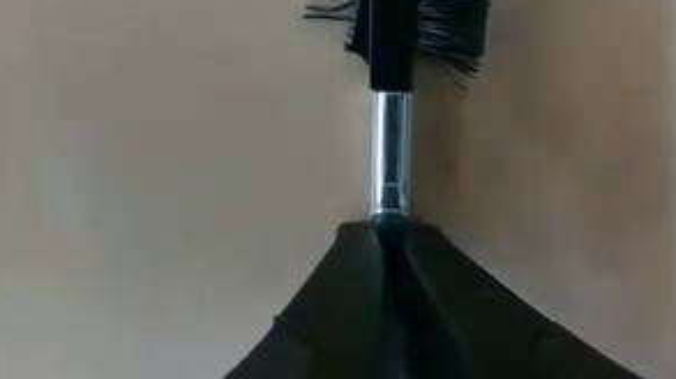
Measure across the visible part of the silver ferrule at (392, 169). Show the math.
Physical span: about 1.7 cm
Endpoints: (392, 93), (392, 213)
Span in pixels = 213 - 93 = 120 px
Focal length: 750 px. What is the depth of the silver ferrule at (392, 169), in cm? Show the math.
Distance from the camera = focal length * physical span / span in pixels = 750 * 1.7 / 120 = 10.6 cm
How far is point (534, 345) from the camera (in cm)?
7.0
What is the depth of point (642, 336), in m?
0.112
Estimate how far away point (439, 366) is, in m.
0.078
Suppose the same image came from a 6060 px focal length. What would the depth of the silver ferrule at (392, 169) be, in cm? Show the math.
Distance from the camera = focal length * physical span / span in pixels = 6060 * 1.7 / 120 = 85.8 cm
